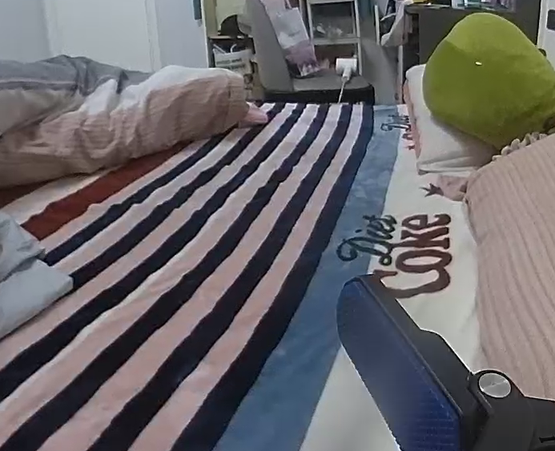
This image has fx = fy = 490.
1. Guess how far the spot at column 261, row 327 is from the lens. Answer in a sentence.
It's roughly 54.5 cm from the lens.
2. From the camera's viewpoint, is the striped blanket at column 138, row 312 closer in than the spot at column 207, row 58?
yes
3. Which one is more in the foreground, the spot at column 371, row 21 or the spot at column 127, row 294? Answer in a sentence.
The spot at column 127, row 294 is the nearer one.
4. Quick check: how far is the spot at column 261, row 327 from the striped blanket at column 138, row 312? Tell me briefly.
Roughly 14.4 cm.
5. From the viewpoint of this shot, is the spot at column 306, row 404 under 70 cm away?
yes
6. Find which of the spot at column 37, row 317 and the spot at column 142, row 52 lies farther from the camera. Answer in a sentence.
The spot at column 142, row 52, it's more distant.
